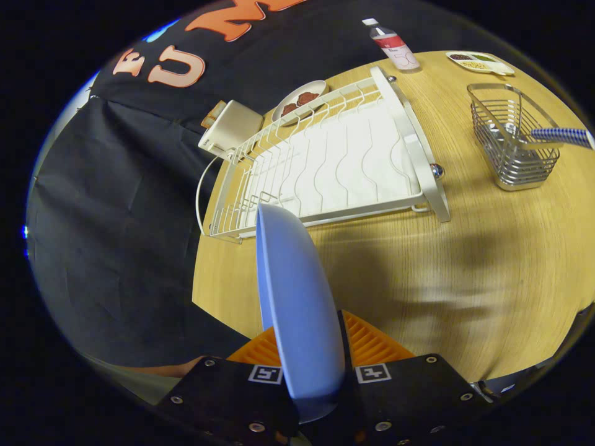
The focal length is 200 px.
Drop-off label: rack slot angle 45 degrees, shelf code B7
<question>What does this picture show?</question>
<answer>It shows a robotic-style gripper holding a blue dish near a white dish rack on a wooden table.</answer>
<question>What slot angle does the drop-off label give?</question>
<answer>45 degrees</answer>
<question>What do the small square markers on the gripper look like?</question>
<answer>They are black-and-white squares with blocky patterns, like printed tracking tags.</answer>
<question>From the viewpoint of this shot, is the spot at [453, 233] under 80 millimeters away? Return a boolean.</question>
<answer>false</answer>
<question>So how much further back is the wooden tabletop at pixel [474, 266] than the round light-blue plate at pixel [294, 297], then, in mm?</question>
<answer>66 millimeters</answer>
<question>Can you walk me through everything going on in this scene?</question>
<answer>A gripper with orange fingers is holding a blue dish in front of a white dish rack on a wooden table. Around the rack are a white appliance that looks like a toaster, a plate with brown items on it, a bottle with a red and white label, and a metal wire basket. Black fabric hangs behind the table, with large orange letters at the top.</answer>
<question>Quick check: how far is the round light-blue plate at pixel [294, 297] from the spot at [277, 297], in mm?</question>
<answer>7 millimeters</answer>
